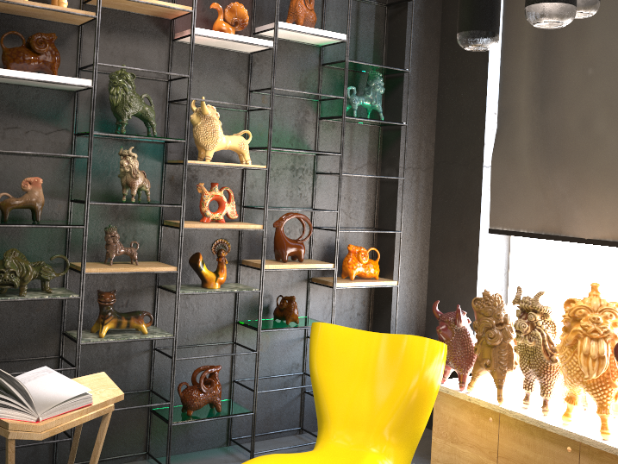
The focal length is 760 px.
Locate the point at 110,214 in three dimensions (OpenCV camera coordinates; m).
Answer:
(-1.04, -0.09, 4.00)

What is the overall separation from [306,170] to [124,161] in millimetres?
1272

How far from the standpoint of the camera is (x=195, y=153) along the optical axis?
13.9 ft

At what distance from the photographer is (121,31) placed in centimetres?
394

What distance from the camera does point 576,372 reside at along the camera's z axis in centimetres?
331

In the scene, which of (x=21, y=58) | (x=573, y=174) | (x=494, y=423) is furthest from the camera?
(x=573, y=174)

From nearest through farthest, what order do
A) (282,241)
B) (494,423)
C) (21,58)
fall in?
(21,58) → (494,423) → (282,241)

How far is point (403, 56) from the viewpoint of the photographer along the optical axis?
4.81m

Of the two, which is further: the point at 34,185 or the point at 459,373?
the point at 459,373

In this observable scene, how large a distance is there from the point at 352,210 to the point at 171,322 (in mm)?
1371

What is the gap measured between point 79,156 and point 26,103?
417mm

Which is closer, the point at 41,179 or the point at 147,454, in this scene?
the point at 41,179

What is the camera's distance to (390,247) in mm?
4905

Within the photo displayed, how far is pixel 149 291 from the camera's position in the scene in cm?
416

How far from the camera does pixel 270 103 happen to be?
13.7 feet

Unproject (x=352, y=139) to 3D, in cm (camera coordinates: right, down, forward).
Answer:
(28, -59, 485)

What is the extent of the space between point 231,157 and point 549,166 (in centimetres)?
179

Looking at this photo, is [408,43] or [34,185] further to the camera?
[408,43]

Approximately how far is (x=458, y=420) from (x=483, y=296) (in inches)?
26.4

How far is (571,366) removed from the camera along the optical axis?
3.33 meters

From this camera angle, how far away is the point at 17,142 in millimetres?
3708

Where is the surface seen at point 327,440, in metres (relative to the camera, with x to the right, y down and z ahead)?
(0.08, 0.92, 3.46)

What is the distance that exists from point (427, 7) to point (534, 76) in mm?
941
